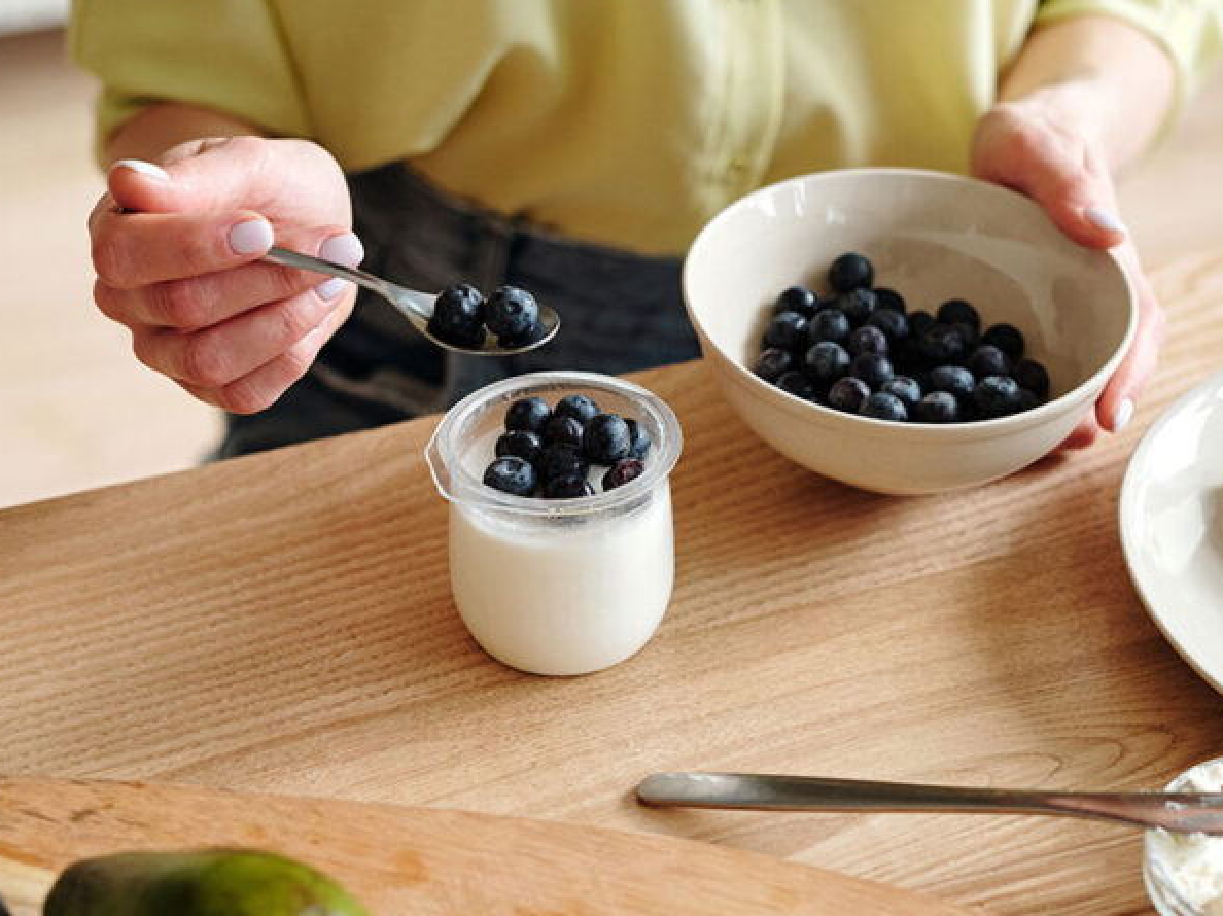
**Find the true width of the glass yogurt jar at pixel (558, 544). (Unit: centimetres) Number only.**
8.1

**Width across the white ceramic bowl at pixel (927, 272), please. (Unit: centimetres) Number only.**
13.7

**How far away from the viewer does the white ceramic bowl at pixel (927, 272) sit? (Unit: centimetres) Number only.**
81.9

